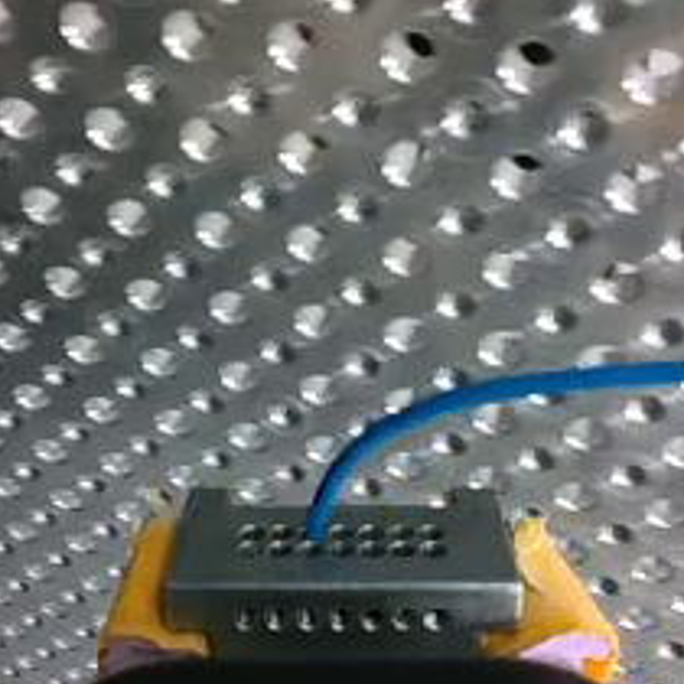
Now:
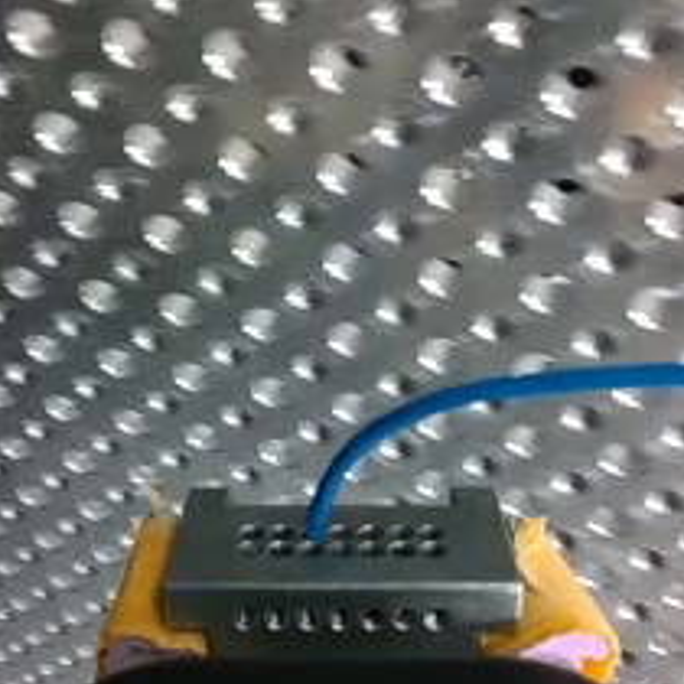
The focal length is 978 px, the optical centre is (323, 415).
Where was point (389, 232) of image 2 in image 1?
[350, 212]
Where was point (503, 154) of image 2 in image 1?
[460, 132]
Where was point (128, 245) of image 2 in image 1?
[92, 231]
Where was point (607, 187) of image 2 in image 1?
[565, 162]
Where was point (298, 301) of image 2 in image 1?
[263, 283]
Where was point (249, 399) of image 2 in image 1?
[218, 383]
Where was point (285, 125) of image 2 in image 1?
[243, 105]
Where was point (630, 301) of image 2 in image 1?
[590, 276]
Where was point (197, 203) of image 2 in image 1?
[160, 186]
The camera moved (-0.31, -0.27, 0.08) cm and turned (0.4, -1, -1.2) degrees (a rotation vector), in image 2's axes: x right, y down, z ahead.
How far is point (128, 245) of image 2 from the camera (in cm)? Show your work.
Same point in image 1: (92, 231)
Lens distortion: small
Corrected for the turn = (92, 231) rotated by (-0.4, 1, 1.2) degrees = (114, 234)
Parallax in x = 114 - 128 = -14 px
Pixels from centre = 114 - 323 = -209 px
Depth = (focal length * move right - pixels from centre * move ahead) / parallax = (978 * (-0.31) - (-209) * 0.08) / (-14) = (-303.18 - (-16.72)) / (-14) = -286.46 / (-14) = 20.5 cm
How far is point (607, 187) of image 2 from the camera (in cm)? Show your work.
Same point in image 1: (565, 162)
Lens distortion: small
Corrected for the turn = (565, 162) rotated by (-0.4, 1, 1.2) degrees = (588, 173)
Parallax in x = 588 - 607 = -19 px
Pixels from centre = 588 - 323 = 265 px
Depth = (focal length * move right - pixels from centre * move ahead) / parallax = (978 * (-0.31) - 265 * 0.08) / (-19) = (-303.18 - 21.2) / (-19) = -324.38 / (-19) = 17.1 cm
